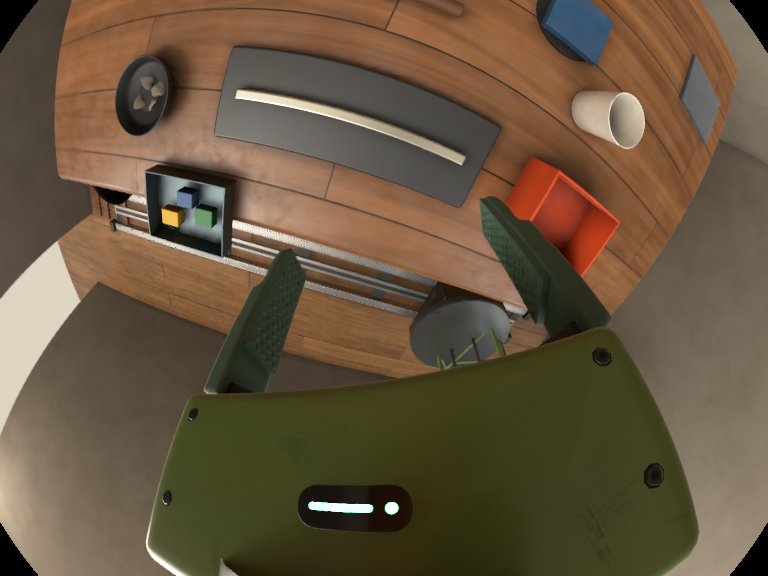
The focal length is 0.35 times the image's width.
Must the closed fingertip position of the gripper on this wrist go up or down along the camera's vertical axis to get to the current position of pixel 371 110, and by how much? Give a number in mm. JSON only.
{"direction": "up", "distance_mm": 182}

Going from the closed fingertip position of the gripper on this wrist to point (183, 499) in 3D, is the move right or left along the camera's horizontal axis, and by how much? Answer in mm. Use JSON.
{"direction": "left", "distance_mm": 45}

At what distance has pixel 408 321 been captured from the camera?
5.003 feet

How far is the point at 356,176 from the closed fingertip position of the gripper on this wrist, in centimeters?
22.8

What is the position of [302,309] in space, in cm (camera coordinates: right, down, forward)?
(-45.7, 12.1, 147.1)

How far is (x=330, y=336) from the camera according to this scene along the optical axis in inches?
63.40

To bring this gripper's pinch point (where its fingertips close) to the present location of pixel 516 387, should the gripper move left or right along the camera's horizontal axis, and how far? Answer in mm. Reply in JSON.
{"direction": "right", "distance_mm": 21}

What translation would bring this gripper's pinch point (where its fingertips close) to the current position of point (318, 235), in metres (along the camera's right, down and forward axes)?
(-0.098, -0.052, 0.245)

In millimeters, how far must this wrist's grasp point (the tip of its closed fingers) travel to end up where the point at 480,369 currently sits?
108

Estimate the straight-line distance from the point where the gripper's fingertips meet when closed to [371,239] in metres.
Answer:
0.255

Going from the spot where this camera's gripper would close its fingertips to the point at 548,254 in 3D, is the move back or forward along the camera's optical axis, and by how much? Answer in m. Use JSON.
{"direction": "back", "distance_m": 0.063}

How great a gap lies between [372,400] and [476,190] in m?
0.358

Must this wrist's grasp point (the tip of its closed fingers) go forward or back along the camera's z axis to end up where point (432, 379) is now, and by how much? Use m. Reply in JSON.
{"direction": "back", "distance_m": 0.097}

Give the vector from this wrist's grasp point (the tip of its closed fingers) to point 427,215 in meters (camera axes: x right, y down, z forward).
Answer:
(0.060, -0.076, 0.225)

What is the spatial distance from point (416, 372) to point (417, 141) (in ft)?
5.768

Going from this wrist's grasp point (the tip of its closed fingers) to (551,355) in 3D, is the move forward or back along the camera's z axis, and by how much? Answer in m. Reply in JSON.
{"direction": "back", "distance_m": 0.102}

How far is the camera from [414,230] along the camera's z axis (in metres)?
0.384

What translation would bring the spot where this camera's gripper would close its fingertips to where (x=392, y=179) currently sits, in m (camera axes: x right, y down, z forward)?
(0.010, -0.112, 0.182)

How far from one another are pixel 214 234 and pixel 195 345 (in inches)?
59.63

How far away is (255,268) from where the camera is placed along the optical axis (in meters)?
1.246
